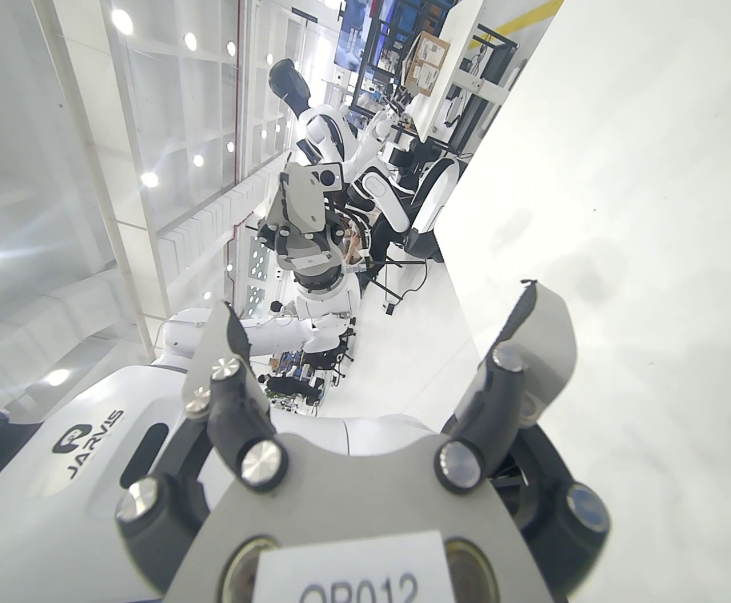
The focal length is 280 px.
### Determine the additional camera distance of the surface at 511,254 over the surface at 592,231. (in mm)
92 mm

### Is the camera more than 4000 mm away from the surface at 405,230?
no

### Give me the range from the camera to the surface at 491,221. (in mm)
392 mm

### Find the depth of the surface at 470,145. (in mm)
2048 mm

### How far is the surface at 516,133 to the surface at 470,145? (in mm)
1970 mm

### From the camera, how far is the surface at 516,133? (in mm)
393 mm

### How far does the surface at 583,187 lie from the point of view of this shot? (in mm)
258 mm

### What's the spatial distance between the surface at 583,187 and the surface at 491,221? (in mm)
137 mm

